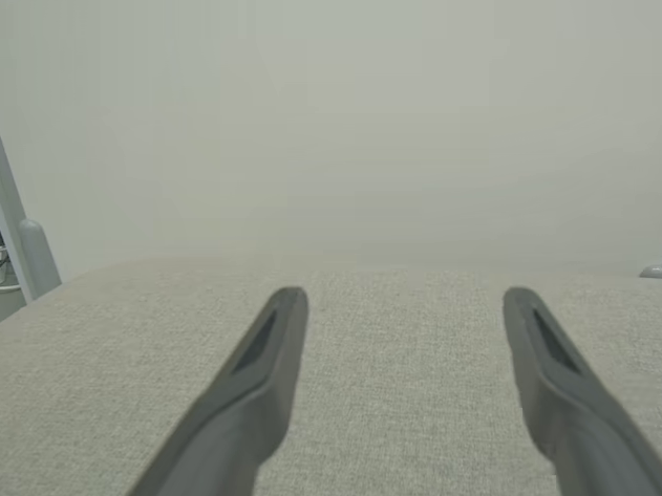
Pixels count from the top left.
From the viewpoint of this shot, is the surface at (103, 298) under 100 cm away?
Yes.
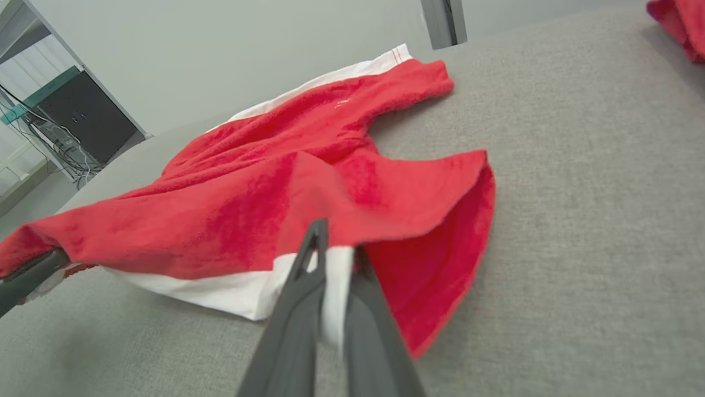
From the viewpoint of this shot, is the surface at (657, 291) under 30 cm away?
Yes.
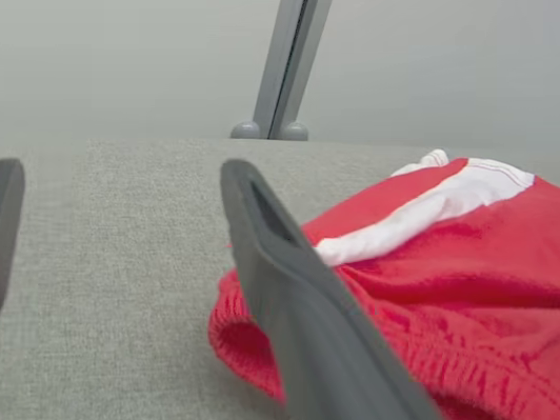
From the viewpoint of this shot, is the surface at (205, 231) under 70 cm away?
Yes.
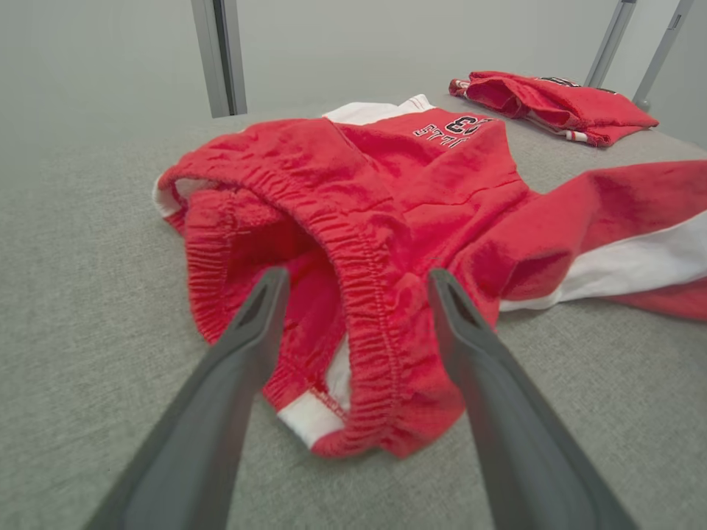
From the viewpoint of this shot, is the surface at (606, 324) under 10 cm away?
No.
